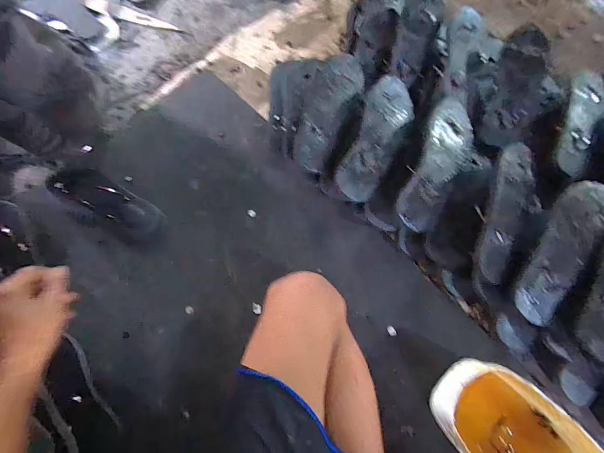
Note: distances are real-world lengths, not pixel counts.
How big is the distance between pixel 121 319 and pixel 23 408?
0.662 ft

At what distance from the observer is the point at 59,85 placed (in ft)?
2.06

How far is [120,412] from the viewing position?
1.526 ft

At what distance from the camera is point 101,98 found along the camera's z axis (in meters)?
0.74

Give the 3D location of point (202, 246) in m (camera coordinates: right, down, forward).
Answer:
(-0.186, 0.037, 0.576)

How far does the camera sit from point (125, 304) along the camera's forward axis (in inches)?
20.69

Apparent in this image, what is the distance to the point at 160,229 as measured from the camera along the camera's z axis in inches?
23.39

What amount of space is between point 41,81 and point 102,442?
2.154 ft

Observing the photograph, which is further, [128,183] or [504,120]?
[128,183]

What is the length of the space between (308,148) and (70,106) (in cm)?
53.2

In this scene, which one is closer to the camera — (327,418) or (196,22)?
(327,418)

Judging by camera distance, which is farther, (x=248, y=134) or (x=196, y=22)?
(x=196, y=22)

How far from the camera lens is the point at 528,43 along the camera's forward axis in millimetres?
545

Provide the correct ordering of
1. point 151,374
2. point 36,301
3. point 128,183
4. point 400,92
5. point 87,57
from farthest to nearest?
point 87,57 > point 128,183 > point 400,92 > point 151,374 > point 36,301

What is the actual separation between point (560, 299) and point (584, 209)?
144mm

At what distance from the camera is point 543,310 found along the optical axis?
45.0 cm

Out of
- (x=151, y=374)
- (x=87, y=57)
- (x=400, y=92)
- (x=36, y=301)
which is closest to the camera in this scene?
(x=36, y=301)

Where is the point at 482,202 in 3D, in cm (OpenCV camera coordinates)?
(28.9, -3.8, 49.3)

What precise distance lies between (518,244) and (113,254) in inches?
27.15

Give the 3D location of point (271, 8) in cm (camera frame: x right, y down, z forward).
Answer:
(-7.8, -55.7, 78.6)

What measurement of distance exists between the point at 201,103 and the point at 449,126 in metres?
0.52

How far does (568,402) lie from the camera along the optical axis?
1.511 ft

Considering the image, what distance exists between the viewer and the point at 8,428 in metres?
0.30
